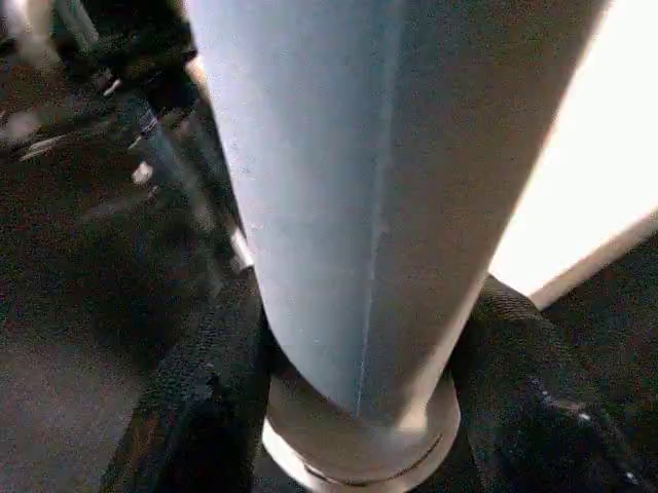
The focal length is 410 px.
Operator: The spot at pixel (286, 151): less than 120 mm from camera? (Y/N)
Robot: Y.
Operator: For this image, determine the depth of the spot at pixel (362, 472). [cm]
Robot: About 9.4 cm.
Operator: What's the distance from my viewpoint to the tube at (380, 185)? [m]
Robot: About 0.049 m.
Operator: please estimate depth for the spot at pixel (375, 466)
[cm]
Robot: About 9.4 cm.
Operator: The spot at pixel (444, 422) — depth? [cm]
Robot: About 9.7 cm.
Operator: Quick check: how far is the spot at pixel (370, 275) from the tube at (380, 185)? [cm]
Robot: About 1.5 cm.
